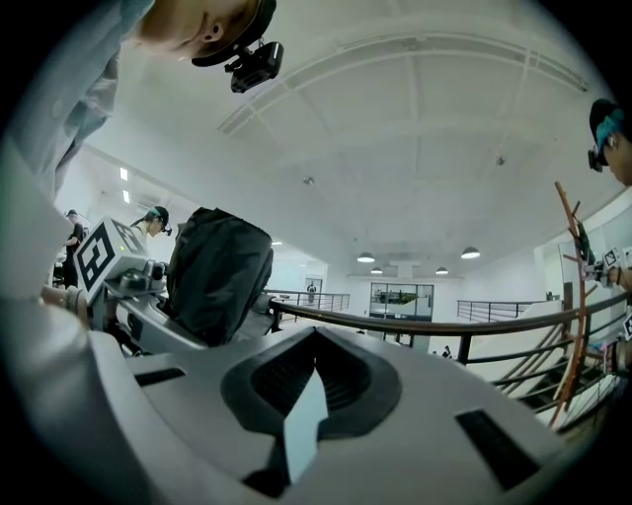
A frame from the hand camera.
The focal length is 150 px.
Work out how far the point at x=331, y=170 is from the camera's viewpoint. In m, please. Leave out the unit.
3.060
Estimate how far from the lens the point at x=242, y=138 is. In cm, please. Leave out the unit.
221.9
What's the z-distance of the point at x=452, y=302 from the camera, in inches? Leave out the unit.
208.3
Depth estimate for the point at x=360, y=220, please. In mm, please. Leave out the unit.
4854
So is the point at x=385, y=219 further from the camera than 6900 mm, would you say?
no
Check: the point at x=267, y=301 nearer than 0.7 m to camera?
no
